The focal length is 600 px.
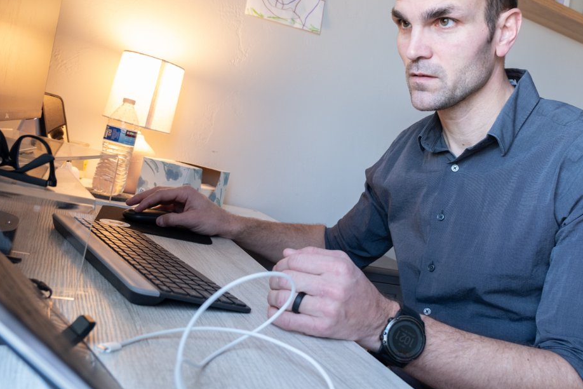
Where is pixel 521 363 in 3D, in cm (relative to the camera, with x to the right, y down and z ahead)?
(29, 21, 74)

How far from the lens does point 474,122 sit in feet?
3.83

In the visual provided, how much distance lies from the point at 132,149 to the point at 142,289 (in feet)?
3.39

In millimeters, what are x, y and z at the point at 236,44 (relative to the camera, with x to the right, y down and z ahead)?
(-178, -492, 1963)

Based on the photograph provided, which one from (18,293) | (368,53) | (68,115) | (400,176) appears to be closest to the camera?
(18,293)

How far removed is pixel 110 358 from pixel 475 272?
70cm

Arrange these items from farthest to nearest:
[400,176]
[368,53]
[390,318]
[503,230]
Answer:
1. [368,53]
2. [400,176]
3. [503,230]
4. [390,318]

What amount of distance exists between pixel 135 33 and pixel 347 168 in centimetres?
86

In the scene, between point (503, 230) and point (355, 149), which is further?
point (355, 149)

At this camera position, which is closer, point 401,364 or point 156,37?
point 401,364

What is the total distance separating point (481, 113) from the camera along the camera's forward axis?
1164 millimetres

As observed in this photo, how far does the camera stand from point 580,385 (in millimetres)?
729

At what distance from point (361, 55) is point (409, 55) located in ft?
3.28

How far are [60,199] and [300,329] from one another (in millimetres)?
289

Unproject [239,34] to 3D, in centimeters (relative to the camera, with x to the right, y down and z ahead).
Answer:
(-17, -52, 196)

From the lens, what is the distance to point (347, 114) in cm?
217

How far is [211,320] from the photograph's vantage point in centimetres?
66

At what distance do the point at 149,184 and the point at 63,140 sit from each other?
27 centimetres

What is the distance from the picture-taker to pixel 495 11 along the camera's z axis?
1178 mm

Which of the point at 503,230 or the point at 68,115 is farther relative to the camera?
the point at 68,115

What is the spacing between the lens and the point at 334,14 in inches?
82.1

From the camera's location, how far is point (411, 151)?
1310mm

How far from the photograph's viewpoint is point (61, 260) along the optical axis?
0.75 m
